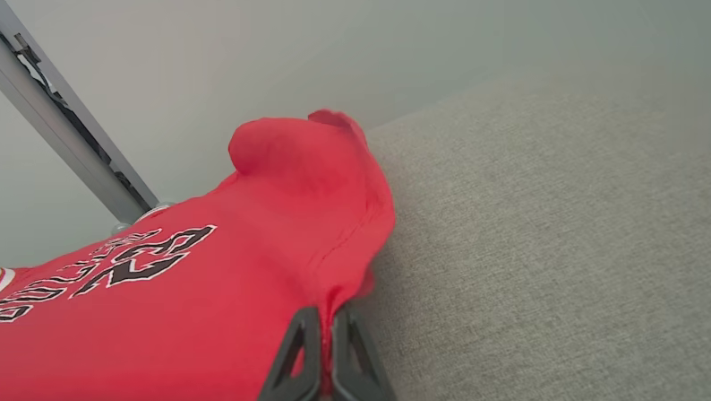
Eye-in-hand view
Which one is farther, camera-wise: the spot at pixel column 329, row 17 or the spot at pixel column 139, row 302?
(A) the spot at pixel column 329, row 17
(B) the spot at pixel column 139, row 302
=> (A) the spot at pixel column 329, row 17
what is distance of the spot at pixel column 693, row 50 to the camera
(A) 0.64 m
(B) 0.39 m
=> (A) 0.64 m
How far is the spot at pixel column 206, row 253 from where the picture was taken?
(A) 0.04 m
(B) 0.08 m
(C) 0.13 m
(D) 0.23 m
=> (D) 0.23 m
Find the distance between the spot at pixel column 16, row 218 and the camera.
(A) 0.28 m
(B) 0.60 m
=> (B) 0.60 m
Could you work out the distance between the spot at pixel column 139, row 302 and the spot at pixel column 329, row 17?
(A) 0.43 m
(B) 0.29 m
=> (A) 0.43 m
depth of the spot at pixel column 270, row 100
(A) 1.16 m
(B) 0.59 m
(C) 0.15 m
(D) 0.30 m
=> (B) 0.59 m
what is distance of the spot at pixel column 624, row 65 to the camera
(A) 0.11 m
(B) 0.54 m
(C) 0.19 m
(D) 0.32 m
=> (D) 0.32 m
